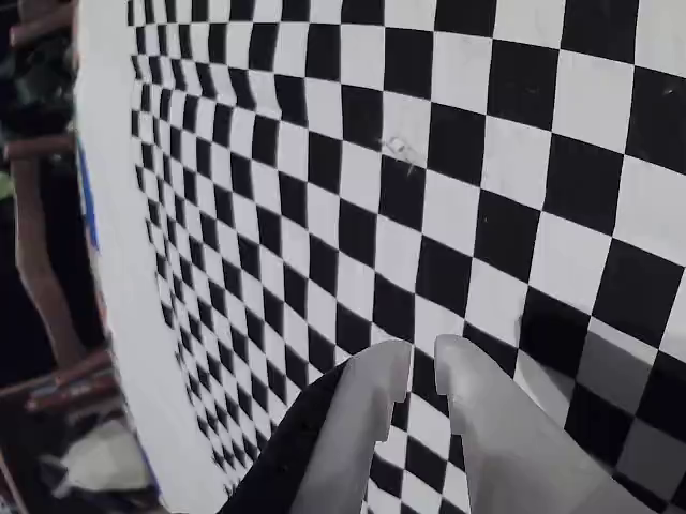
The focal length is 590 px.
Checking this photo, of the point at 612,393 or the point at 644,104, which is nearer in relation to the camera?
the point at 644,104

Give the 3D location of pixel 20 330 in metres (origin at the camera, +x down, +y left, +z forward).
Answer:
(0.124, 0.583, 0.757)

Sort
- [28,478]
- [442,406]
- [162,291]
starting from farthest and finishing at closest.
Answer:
[28,478]
[162,291]
[442,406]

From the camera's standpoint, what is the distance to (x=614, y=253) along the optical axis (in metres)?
0.128

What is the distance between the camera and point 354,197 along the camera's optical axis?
19.9cm

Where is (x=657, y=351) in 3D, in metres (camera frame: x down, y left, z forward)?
(0.023, -0.064, 0.124)

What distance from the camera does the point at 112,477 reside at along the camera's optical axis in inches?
50.83

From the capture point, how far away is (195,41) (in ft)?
0.862

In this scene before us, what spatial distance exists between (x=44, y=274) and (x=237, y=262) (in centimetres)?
65.4

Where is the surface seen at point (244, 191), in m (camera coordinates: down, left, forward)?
(-0.028, 0.064, 0.259)

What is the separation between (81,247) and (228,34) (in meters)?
0.710

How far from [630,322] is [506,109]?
2.41 inches

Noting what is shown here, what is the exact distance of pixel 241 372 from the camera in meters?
0.324

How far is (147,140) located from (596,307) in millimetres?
319

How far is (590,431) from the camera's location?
14.5 centimetres

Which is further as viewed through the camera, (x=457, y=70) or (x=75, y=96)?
(x=75, y=96)

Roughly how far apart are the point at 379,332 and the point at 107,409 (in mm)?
1513

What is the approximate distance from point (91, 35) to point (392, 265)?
0.424 metres

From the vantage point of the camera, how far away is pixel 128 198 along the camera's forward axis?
1.411 feet

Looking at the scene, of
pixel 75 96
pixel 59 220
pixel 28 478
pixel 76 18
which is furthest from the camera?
pixel 28 478

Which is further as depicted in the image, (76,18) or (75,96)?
(75,96)

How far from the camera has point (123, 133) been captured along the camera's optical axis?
399 mm

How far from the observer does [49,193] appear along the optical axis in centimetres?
78.4
